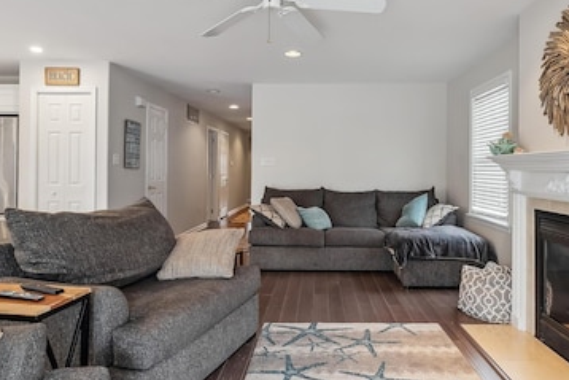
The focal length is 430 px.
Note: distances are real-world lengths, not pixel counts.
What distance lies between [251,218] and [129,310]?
11.0 feet

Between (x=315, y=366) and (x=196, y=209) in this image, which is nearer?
(x=315, y=366)

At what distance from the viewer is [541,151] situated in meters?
2.65

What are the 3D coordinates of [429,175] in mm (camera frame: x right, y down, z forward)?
(2091, -207, 5999)

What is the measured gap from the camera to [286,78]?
579 cm

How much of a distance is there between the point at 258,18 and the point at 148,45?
4.60ft

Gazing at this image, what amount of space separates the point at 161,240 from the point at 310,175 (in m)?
3.56

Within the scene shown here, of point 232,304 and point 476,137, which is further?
point 476,137

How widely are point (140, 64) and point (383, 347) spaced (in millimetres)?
4082

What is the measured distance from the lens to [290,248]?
5134 mm

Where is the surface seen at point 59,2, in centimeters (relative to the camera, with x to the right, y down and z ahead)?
(-162, -137, 325)

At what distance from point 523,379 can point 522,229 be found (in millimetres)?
1063

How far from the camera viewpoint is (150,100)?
618 cm

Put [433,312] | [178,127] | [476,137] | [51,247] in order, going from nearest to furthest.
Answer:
1. [51,247]
2. [433,312]
3. [476,137]
4. [178,127]

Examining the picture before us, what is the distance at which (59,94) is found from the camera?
5.14 metres

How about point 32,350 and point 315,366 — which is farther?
point 315,366

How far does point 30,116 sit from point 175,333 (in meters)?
4.15

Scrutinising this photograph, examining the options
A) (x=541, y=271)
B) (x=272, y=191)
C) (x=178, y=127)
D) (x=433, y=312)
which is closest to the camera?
(x=541, y=271)

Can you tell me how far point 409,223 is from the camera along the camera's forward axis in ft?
17.5

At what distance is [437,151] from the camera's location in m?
5.96

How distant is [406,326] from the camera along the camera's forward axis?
3.22 meters

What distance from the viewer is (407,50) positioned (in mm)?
4241

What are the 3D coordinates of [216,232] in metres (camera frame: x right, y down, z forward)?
(-0.45, 0.29, 3.02)
